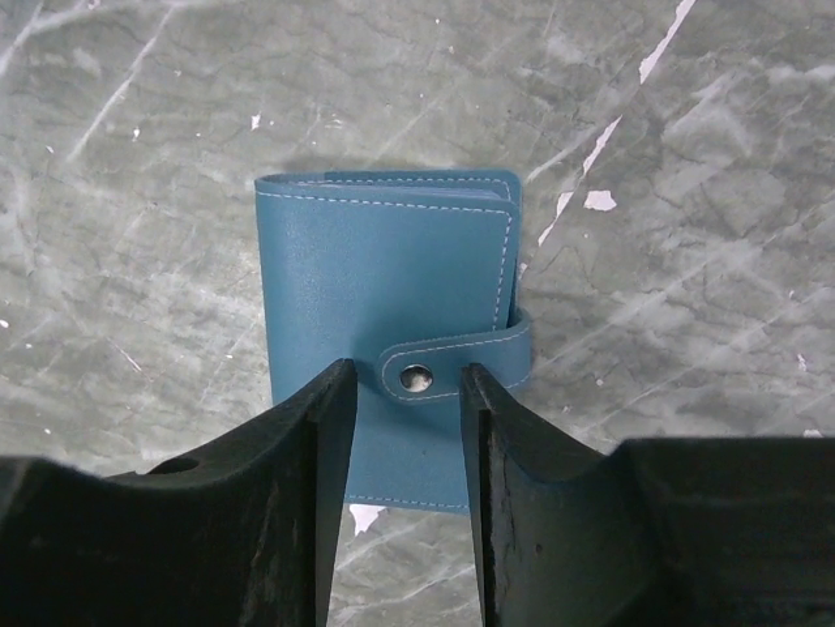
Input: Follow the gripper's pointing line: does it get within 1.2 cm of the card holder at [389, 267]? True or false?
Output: False.
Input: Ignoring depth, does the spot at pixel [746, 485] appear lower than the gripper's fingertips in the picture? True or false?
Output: True.
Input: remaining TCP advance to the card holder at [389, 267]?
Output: 2.0 cm.
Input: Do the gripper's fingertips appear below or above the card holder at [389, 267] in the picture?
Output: Below.
